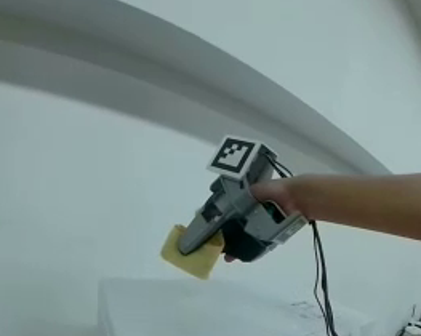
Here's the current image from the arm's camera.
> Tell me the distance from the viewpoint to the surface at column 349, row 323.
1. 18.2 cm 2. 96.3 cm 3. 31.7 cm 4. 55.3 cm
3
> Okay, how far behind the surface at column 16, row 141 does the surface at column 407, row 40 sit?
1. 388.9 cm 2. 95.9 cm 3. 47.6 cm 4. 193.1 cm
2
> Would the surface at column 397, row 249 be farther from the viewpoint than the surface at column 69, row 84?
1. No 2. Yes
2
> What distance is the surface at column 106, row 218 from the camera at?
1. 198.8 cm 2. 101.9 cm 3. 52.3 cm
3
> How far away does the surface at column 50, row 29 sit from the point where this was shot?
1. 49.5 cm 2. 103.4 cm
1
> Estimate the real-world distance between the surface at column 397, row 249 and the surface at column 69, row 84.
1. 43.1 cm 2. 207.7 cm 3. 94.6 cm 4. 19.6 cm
2
